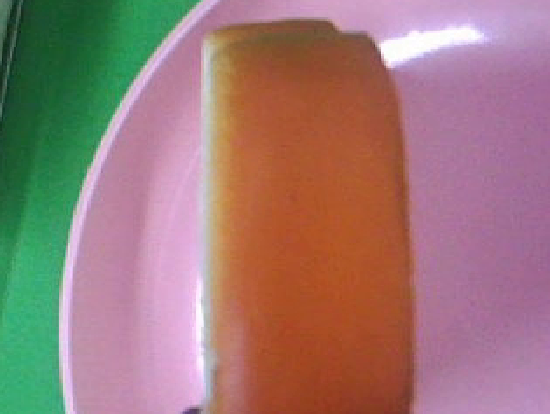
Of the surface at (x=344, y=182) and the surface at (x=536, y=152), the camera is closer to the surface at (x=344, y=182).
Comparing the surface at (x=180, y=367) and the surface at (x=220, y=142), the smaller distance from the camera belongs to the surface at (x=220, y=142).
The surface at (x=217, y=353) appears at a camera distance of 7.6 cm.
